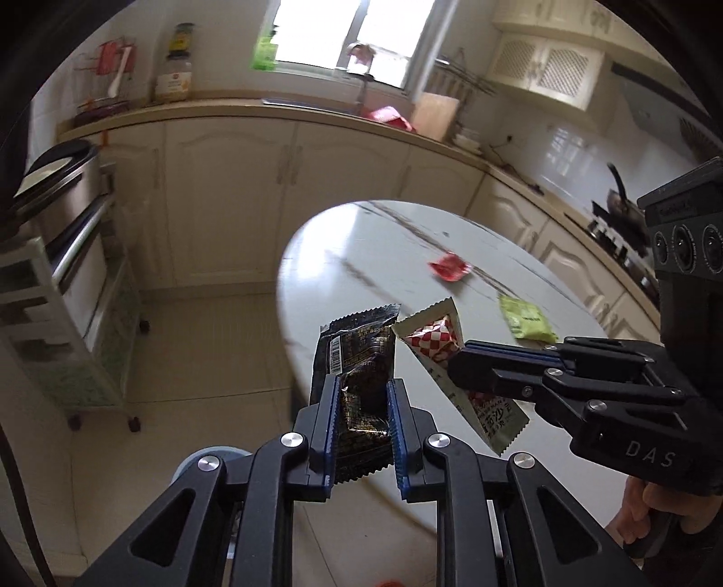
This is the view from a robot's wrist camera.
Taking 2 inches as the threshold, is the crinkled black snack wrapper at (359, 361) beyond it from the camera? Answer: yes
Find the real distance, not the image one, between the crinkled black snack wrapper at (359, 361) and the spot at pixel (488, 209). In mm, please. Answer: Best guess: 1226 millimeters.
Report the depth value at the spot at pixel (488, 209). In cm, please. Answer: It's about 111.4 centimeters away.
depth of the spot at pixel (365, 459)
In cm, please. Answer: It's about 10.4 centimeters away.
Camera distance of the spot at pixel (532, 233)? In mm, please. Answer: 938 millimeters from the camera.
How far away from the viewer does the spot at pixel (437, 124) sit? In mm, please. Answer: Estimated at 1017 millimeters.
